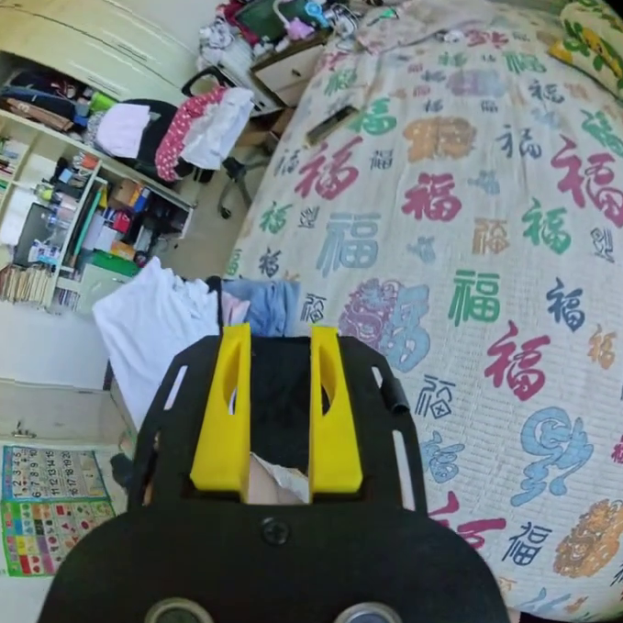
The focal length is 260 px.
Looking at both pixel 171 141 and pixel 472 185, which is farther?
pixel 171 141

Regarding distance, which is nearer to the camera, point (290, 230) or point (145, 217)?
point (290, 230)

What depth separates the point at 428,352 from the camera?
0.354 m

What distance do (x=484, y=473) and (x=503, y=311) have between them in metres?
0.219

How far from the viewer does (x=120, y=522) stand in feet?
0.113

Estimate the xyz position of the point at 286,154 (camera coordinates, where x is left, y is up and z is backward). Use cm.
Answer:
(5.9, 45.1, -66.8)

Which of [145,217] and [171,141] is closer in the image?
[171,141]

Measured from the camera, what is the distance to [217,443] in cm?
6.3

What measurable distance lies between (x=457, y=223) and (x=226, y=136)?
1012mm

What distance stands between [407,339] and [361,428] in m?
0.330

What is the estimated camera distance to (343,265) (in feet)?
1.538

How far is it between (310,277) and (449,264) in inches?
9.94

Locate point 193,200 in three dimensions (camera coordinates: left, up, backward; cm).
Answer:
(96.8, 95.5, -192.0)

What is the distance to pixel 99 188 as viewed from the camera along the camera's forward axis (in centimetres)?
131.4

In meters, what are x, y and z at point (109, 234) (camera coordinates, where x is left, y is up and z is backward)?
(1.523, 0.632, -1.549)

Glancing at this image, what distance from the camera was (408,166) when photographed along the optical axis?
0.445m

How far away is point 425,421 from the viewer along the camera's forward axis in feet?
1.074

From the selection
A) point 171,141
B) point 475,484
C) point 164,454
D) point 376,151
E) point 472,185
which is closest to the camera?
point 164,454

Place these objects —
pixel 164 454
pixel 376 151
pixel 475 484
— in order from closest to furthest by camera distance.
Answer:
pixel 164 454 → pixel 475 484 → pixel 376 151

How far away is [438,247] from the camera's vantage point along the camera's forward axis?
0.384 metres

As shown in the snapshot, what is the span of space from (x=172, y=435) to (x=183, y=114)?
5.017 ft

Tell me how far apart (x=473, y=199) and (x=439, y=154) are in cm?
12.5

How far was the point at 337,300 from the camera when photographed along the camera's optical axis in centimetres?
45.7
